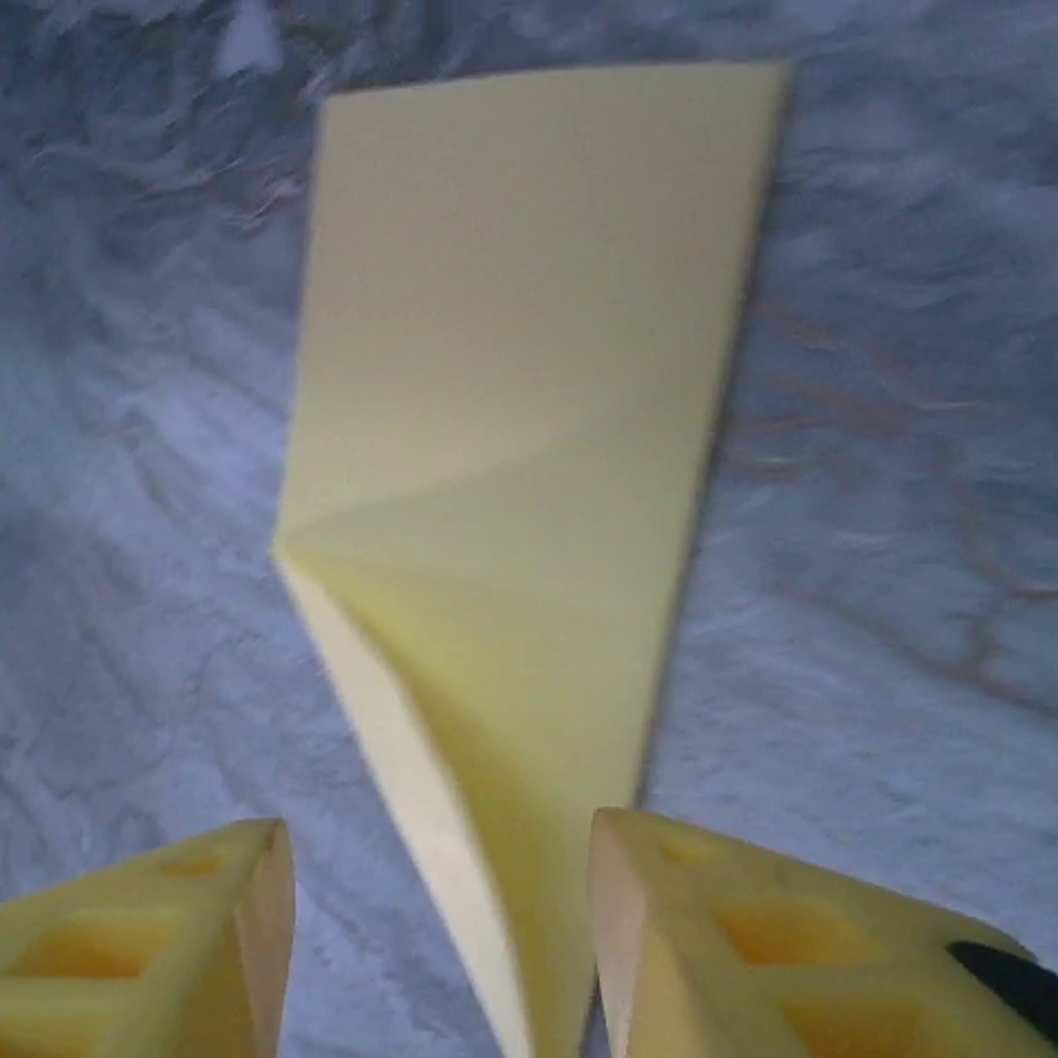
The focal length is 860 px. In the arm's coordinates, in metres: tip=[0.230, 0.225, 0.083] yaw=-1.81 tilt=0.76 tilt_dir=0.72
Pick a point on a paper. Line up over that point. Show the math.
Paper: at (534, 236)
Where the gripper would land: (687, 721)
Error right in the picture: about -0.027 m
Error up in the picture: about 0.087 m
Picture right, in the arm's axes = (cos(yaw), sin(yaw)) = (cos(-1.81), sin(-1.81)) = (-0.237, -0.972)
Picture up, in the arm's axes = (-sin(yaw), cos(yaw)) = (0.972, -0.237)
Move = error right * picture right + error up * picture up = -0.027 * (-0.237, -0.972) + 0.087 * (0.972, -0.237) = (0.091, 0.006) m
Target = tip + move = (0.230, 0.225) + (0.091, 0.006) = (0.321, 0.231) m
Distance to move = sqrt(0.091^2 + 0.006^2) = 0.091 m
Lined up before the move (within 0.02 m)? 0.091 >= 0.02, so no
